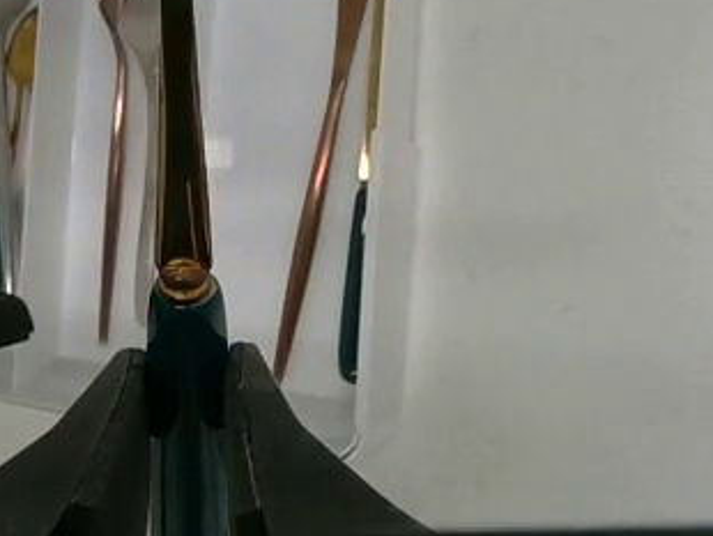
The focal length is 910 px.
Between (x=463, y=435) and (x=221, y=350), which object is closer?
(x=221, y=350)

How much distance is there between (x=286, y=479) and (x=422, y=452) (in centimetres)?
30.9

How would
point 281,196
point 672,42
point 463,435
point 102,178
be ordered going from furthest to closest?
1. point 102,178
2. point 281,196
3. point 463,435
4. point 672,42

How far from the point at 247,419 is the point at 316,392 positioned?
11.82 inches

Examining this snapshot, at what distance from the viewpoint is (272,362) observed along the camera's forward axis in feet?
1.35

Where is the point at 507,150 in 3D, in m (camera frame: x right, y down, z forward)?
(0.060, -0.048, 0.380)

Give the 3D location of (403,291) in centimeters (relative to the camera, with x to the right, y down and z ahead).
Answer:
(1.9, 1.0, 39.3)

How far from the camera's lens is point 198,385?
137mm

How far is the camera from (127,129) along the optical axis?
1.445 ft

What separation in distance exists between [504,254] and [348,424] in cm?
9.8

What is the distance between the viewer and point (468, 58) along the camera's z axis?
386 mm

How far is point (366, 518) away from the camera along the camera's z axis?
0.261ft

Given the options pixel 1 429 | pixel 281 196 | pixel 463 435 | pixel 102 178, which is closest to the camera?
pixel 463 435

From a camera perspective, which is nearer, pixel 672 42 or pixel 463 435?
pixel 672 42

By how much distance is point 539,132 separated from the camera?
0.38 metres

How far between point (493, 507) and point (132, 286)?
0.641 ft

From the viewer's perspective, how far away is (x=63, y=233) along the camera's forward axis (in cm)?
45.6

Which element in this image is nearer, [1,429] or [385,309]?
[385,309]

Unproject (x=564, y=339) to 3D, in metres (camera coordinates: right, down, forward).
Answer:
(0.080, 0.028, 0.371)

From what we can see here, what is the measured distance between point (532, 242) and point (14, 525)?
1.048ft

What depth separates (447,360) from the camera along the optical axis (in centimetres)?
38.8

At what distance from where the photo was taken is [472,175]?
385 millimetres

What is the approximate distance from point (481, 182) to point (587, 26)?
0.07 m
